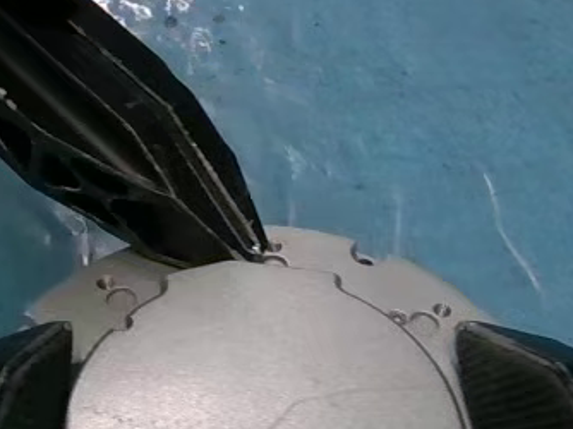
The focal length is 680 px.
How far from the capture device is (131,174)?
0.106 m

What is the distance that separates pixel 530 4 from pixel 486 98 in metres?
0.058

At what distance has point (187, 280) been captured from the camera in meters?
0.103

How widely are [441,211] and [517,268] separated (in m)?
0.024

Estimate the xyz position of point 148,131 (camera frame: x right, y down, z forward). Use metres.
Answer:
(-0.022, -0.013, 0.109)

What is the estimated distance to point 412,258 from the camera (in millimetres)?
171

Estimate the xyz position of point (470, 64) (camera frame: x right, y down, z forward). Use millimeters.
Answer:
(57, -46, 227)

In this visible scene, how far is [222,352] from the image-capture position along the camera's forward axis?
0.300ft

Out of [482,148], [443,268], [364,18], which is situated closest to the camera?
[443,268]

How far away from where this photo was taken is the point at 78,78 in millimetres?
110

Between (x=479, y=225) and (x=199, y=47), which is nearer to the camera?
(x=479, y=225)

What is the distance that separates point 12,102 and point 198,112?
31 mm

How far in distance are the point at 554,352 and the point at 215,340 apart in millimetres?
43

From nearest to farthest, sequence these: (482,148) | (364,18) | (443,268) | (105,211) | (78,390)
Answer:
1. (78,390)
2. (105,211)
3. (443,268)
4. (482,148)
5. (364,18)

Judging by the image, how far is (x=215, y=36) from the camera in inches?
9.29

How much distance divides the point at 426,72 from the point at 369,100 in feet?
0.076

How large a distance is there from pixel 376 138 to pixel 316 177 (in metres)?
0.024

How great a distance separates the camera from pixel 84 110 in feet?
0.360

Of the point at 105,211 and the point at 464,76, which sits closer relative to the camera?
the point at 105,211

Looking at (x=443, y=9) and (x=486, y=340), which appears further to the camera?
(x=443, y=9)

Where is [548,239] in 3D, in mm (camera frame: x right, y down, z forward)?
(64, 7, 178)

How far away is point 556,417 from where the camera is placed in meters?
0.076

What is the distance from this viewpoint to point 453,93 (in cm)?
21.6
